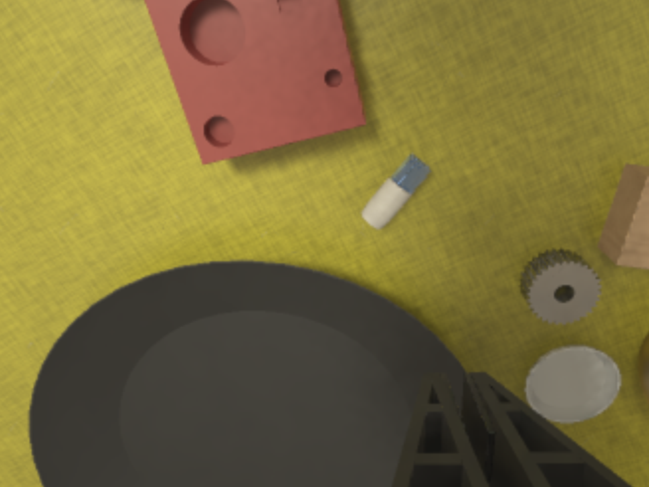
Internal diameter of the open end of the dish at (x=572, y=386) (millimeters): 49
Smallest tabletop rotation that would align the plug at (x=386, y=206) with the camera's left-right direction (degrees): 53
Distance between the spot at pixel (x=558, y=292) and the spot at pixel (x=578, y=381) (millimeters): 62
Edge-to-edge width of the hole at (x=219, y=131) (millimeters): 14
